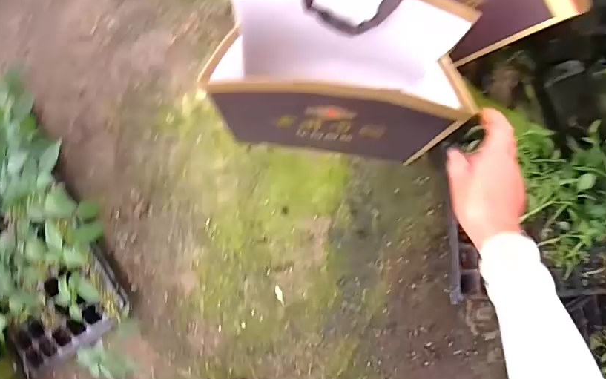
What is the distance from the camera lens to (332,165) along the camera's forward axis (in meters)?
0.81

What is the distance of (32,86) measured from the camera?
0.84 m

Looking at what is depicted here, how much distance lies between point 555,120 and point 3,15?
1263 millimetres

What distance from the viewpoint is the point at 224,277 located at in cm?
79.6

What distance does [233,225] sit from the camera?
803 millimetres

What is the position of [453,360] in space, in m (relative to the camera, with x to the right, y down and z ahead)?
(0.288, 0.316, 0.788)

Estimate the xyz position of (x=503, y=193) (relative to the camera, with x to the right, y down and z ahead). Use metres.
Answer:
(0.202, -0.002, 0.432)

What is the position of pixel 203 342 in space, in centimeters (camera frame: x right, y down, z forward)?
(-18.4, 27.2, 78.3)

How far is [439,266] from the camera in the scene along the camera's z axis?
0.80 metres

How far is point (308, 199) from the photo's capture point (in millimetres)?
801

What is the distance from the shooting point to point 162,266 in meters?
0.80

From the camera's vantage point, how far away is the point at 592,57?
0.89 meters

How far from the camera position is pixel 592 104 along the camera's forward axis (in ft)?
2.78
